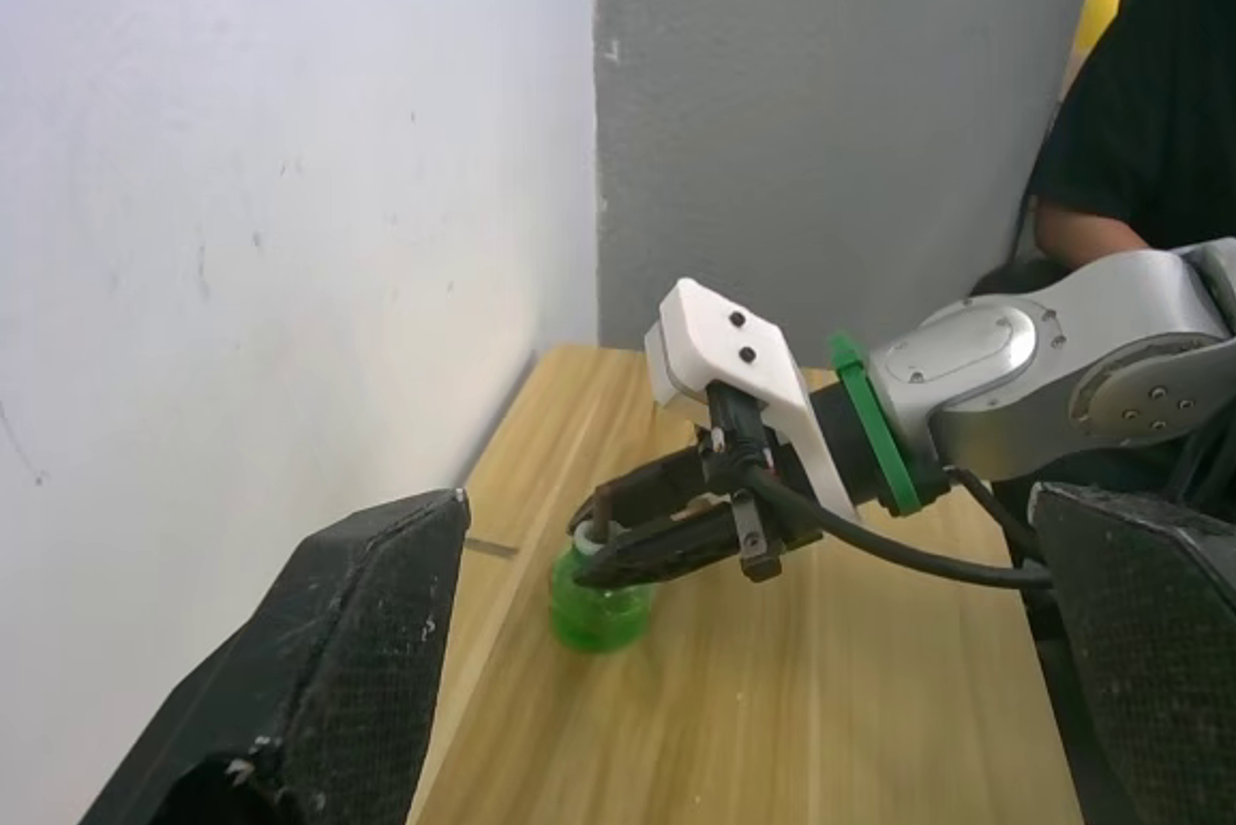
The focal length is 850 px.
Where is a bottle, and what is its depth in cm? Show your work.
Location: (596, 611)
Endpoints: (552, 586), (643, 633)
Apparent span = √((643 - 552)² + (633 - 586)²) = 102 px
Physical span ≈ 4.3 cm
Depth = focal length × physical span / apparent span = 850 × 4.3 / 102 = 35.8 cm
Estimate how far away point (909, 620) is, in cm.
36.3
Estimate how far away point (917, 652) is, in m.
0.348
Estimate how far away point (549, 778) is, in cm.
30.3
